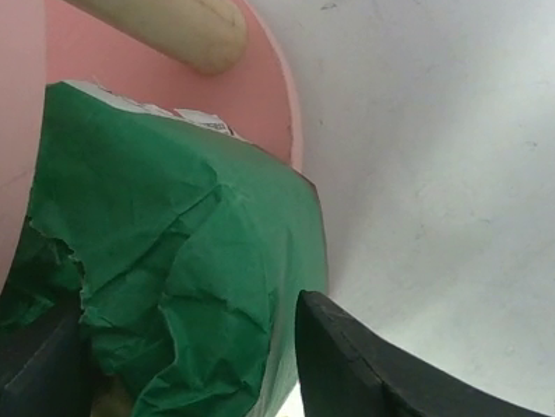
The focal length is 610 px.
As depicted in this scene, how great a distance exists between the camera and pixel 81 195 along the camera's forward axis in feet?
0.404

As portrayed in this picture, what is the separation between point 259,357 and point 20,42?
71mm

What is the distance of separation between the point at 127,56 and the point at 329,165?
0.096 meters

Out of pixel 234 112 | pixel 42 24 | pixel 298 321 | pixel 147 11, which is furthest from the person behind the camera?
pixel 234 112

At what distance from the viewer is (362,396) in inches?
3.49

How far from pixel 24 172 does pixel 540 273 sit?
20.5 cm

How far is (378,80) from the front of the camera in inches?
10.03

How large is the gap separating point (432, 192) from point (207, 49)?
104 mm

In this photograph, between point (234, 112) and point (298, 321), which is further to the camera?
point (234, 112)

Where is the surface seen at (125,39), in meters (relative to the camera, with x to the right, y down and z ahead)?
(-0.064, -0.071, 0.252)

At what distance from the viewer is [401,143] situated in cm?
25.2

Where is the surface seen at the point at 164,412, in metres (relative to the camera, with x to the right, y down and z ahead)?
(-0.022, 0.039, 0.112)

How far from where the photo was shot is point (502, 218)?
0.791 feet

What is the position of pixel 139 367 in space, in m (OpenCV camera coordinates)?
(-0.028, 0.032, 0.118)

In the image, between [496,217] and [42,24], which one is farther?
[496,217]

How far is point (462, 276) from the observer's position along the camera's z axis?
0.802 ft

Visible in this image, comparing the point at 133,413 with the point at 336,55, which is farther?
the point at 336,55

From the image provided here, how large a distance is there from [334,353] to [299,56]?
181mm

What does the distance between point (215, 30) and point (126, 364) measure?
13.3cm

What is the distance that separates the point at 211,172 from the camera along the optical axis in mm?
123

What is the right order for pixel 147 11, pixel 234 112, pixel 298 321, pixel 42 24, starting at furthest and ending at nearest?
pixel 234 112 → pixel 147 11 → pixel 298 321 → pixel 42 24

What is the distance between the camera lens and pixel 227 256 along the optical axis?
0.118 m

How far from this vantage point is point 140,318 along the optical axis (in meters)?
0.119
